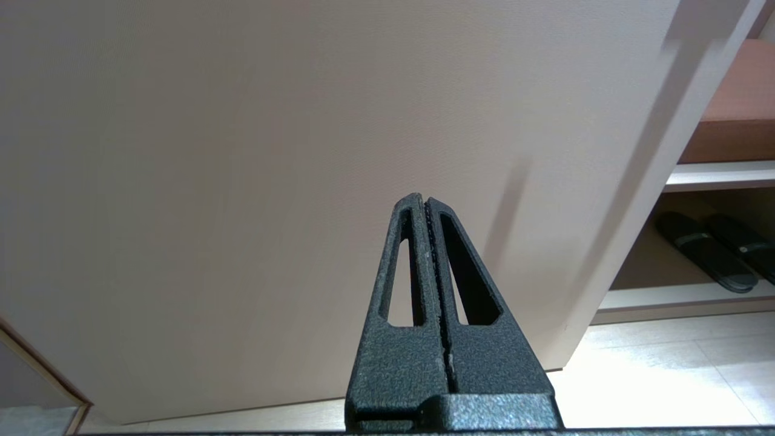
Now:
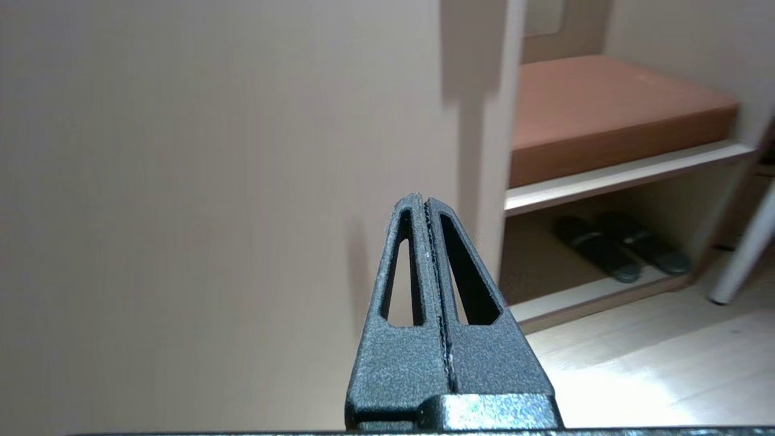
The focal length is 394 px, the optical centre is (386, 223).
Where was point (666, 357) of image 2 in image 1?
[771, 378]
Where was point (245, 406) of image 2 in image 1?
[350, 332]
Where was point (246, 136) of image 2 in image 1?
[457, 45]
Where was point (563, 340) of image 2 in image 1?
[654, 336]
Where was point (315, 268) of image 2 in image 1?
[466, 205]
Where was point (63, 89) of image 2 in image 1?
out of view
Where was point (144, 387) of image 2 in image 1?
[270, 293]
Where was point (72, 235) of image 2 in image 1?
[262, 122]
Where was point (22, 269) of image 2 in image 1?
[208, 148]
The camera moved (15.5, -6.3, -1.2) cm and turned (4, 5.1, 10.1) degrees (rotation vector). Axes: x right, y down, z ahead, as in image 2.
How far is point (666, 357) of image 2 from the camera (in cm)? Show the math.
In image 1: (771, 378)
Lens distortion: small
Without the rotation = (771, 378) rotated by (-4, -5.1, -10.1) degrees = (737, 333)
Disparity in x = 737 - 666 = 71 px
Pixels from centre = 737 - 386 = 351 px
Depth = (focal length * move right - pixels from centre * move ahead) / disparity = (394 * 15.5 - 351 * (-1.2)) / 71 = (6107 - (-421.2)) / 71 = 6528.2 / 71 = 91.9 cm
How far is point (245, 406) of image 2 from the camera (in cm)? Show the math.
In image 1: (350, 332)
Lens distortion: small
Without the rotation = (350, 332) rotated by (-4, -5.1, -10.1) degrees = (336, 371)
Disparity in x = 336 - 245 = 91 px
Pixels from centre = 336 - 386 = -50 px
Depth = (focal length * move right - pixels from centre * move ahead) / disparity = (394 * 15.5 - (-50) * (-1.2)) / 91 = (6107 - 60) / 91 = 6047 / 91 = 66.5 cm
